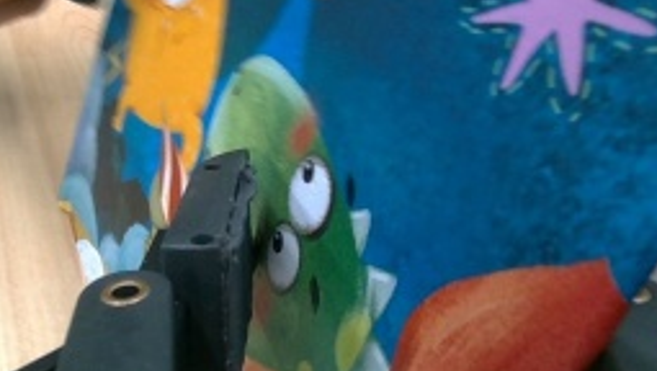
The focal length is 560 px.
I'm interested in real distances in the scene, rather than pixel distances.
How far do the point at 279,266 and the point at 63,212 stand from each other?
188 mm

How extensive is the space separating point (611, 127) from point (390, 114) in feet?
0.114

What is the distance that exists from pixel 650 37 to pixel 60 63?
353 mm

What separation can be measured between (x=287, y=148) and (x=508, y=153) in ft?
0.121

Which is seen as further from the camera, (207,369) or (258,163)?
(258,163)

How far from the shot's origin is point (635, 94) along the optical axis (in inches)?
2.70

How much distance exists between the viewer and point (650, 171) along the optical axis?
0.068 metres

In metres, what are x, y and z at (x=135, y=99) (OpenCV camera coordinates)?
(-0.062, -0.028, 0.174)

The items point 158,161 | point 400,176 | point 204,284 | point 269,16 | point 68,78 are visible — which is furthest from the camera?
point 68,78

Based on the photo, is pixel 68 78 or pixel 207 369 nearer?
pixel 207 369

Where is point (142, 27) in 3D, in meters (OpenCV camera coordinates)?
(-0.057, -0.049, 0.168)

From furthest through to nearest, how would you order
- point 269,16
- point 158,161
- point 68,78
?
point 68,78 → point 158,161 → point 269,16

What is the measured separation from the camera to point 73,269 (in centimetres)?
22.5

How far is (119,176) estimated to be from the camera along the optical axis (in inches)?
7.30

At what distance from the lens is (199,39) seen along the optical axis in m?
0.143

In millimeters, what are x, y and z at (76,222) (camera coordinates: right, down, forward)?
(-105, 16, 229)

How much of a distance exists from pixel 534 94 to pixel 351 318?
50 millimetres

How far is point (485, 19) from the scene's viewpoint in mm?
82

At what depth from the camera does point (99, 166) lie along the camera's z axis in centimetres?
20.1

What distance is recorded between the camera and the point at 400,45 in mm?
93

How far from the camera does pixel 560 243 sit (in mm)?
76

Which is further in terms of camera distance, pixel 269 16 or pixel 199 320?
pixel 269 16
